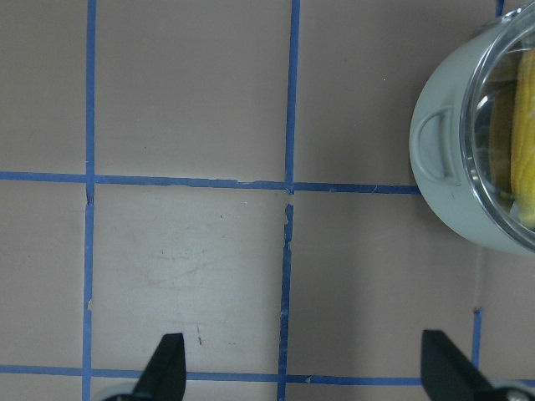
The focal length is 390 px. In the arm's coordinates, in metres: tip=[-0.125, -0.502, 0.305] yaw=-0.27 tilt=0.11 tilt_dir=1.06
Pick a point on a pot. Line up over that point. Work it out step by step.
Pot: pixel (443, 193)
Going straight down, the gripper lands at: (275, 248)
Error right in the picture ≈ 0.163 m
Error up in the picture ≈ 0.062 m
Picture right, in the arm's axes = (cos(yaw), sin(yaw)) = (cos(-0.27), sin(-0.27)) = (0.964, -0.267)
Picture up, in the arm's axes = (-sin(yaw), cos(yaw)) = (0.267, 0.964)
Move = error right × picture right + error up × picture up = 0.163 × (0.964, -0.267) + 0.062 × (0.267, 0.964) = (0.174, 0.016) m
Goal = tip + move = (-0.125, -0.502) + (0.174, 0.016) = (0.049, -0.486) m
Length of the move = √(0.174² + 0.016²) = 0.175 m
Lined up before moving (within 0.02 m)? 0.175 ≥ 0.02, so no
